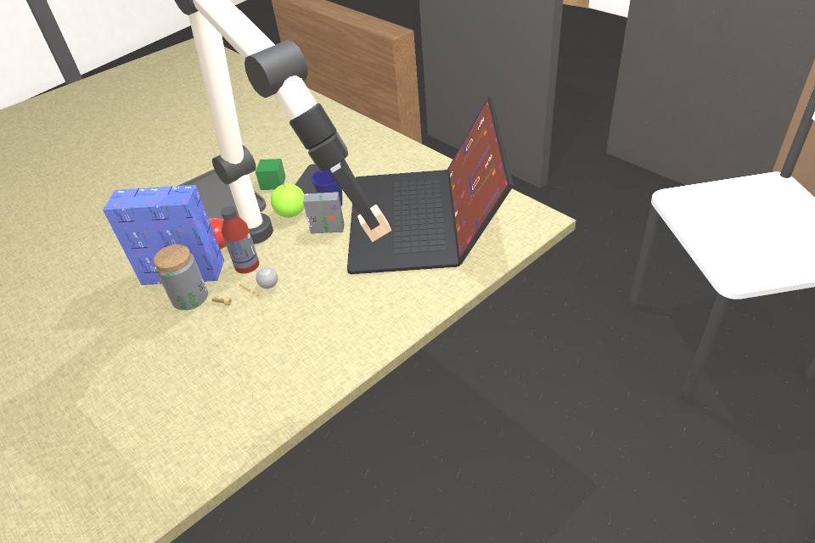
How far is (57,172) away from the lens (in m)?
1.699

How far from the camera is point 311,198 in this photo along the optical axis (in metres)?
1.356

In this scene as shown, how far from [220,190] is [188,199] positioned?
38.3 centimetres

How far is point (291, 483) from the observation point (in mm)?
1709

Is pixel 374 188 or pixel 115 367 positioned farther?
pixel 374 188

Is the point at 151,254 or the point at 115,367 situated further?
the point at 151,254

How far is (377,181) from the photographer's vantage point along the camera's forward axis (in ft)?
5.001

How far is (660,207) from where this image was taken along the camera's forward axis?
1739 millimetres

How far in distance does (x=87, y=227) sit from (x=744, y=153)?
7.207 ft

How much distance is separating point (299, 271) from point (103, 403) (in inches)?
17.56

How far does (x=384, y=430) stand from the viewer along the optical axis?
1.808 meters

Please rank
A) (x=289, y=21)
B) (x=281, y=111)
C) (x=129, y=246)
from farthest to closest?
(x=289, y=21) > (x=281, y=111) > (x=129, y=246)

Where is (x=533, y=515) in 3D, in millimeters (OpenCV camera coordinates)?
(323, 626, 1588)

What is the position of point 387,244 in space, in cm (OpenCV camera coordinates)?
(-4.3, -5.8, 134.2)

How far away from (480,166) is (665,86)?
1.448 m

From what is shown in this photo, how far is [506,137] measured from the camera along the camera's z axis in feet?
8.541

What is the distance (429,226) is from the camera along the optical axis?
4.516 feet
